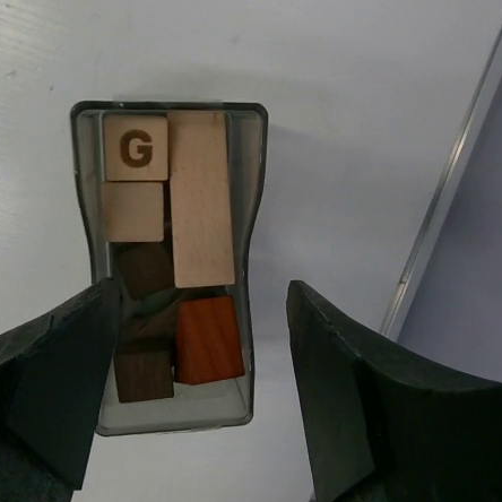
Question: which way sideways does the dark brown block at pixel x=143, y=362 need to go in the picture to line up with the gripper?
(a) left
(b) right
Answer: (b) right

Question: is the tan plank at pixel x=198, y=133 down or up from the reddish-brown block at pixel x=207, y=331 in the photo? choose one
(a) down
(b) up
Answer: (b) up

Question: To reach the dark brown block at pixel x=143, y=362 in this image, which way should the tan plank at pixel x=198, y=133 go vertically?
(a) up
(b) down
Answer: (b) down

